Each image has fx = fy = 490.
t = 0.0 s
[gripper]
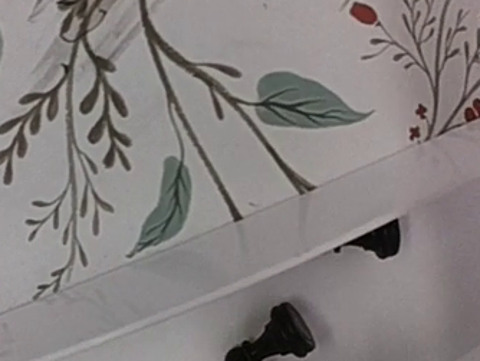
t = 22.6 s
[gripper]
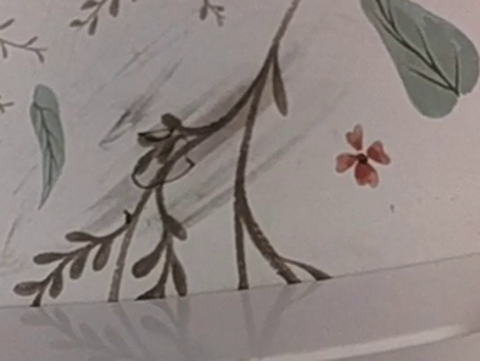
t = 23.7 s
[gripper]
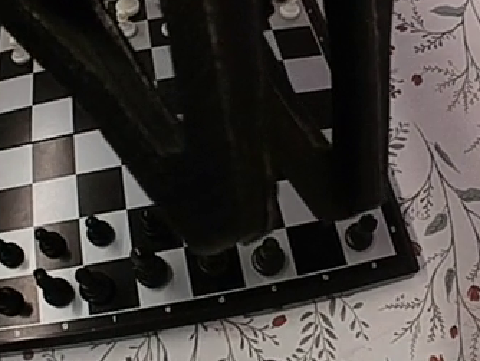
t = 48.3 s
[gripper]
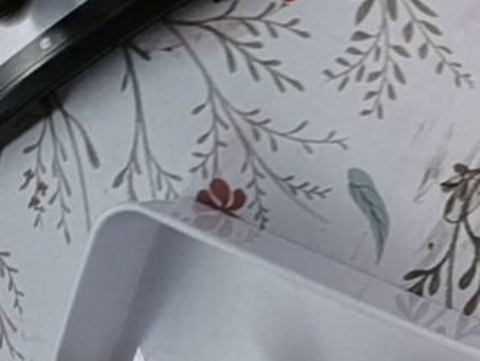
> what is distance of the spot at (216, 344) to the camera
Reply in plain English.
Maybe 5 in.
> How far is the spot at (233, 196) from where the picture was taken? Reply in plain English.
5 in from the camera.
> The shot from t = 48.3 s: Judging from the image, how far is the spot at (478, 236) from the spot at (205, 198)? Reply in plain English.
Best guess: 3 in.
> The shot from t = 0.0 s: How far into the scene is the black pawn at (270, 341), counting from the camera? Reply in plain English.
Somewhere near 5 in.
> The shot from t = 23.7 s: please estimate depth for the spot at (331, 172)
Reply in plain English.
It's roughly 4 in from the lens.
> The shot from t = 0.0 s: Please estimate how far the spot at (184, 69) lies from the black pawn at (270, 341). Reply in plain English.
About 3 in apart.
